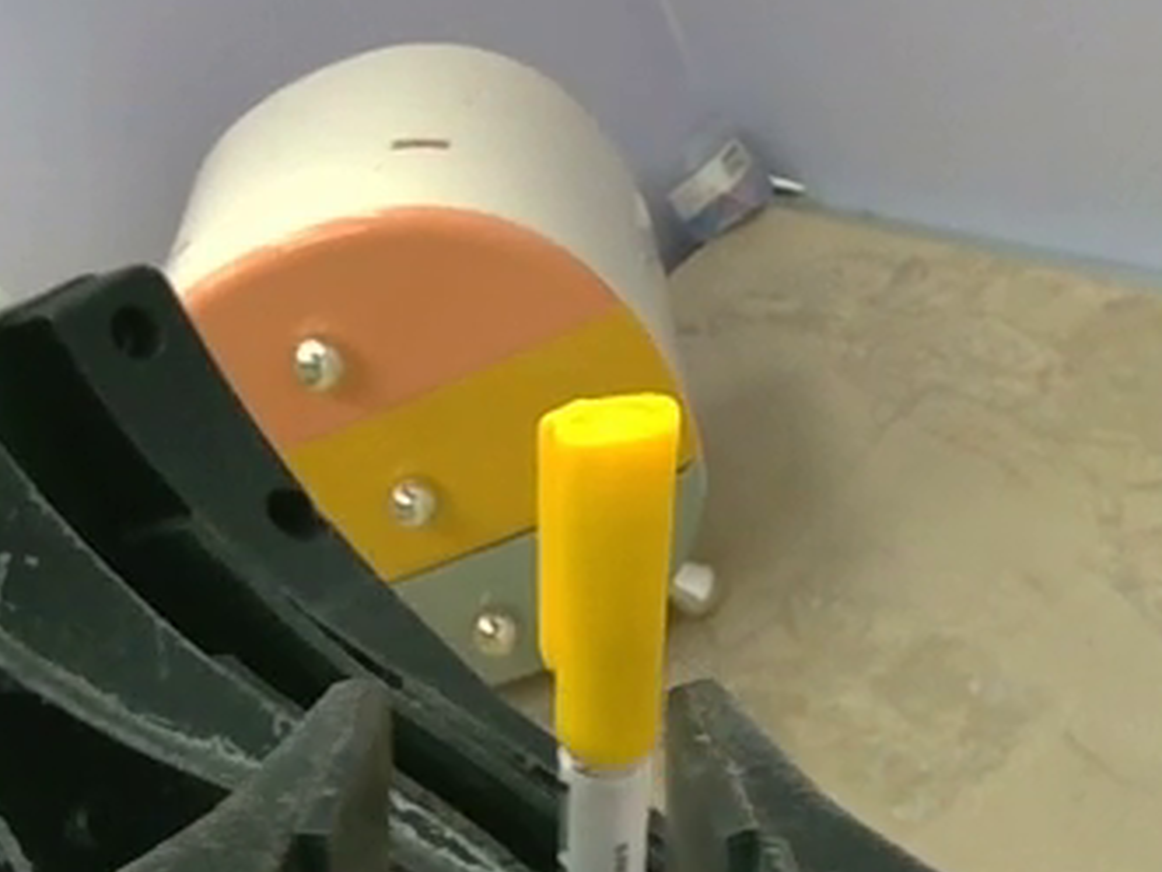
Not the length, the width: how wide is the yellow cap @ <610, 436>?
0.5 inches.
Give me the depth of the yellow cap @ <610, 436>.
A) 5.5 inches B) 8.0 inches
A
